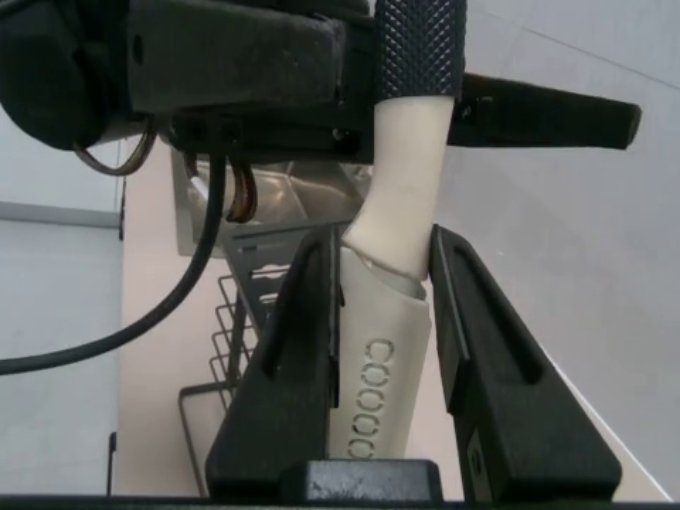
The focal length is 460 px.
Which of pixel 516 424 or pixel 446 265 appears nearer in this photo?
pixel 516 424

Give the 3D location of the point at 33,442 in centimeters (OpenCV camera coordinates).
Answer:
(-75.7, 46.4, 114.8)

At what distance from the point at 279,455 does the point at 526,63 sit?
2.693 feet

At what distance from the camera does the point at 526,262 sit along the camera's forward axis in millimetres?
725

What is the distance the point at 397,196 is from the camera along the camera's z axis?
111 mm

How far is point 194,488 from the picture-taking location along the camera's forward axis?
411 mm

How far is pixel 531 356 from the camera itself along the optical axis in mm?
83

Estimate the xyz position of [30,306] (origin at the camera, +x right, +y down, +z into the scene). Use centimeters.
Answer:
(-99.6, 16.6, 149.9)

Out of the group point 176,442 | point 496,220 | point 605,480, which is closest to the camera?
point 605,480

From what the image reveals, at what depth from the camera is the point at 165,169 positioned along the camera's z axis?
0.88 m

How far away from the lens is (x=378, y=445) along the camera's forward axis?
0.12 m

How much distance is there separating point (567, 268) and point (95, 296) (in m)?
1.49

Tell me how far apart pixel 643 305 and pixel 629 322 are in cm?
2.9

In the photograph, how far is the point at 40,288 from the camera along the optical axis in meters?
1.58

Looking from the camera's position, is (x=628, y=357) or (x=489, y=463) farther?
(x=628, y=357)

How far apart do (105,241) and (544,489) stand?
1944 mm

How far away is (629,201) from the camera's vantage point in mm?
585

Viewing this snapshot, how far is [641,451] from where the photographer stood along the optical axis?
556 millimetres

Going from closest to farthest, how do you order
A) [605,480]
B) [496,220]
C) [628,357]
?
[605,480]
[628,357]
[496,220]

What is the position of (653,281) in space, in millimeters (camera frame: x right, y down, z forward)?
(383, 32, 552)

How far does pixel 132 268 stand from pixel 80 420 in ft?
2.72

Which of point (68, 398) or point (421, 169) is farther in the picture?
point (68, 398)

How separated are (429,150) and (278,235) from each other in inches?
10.43
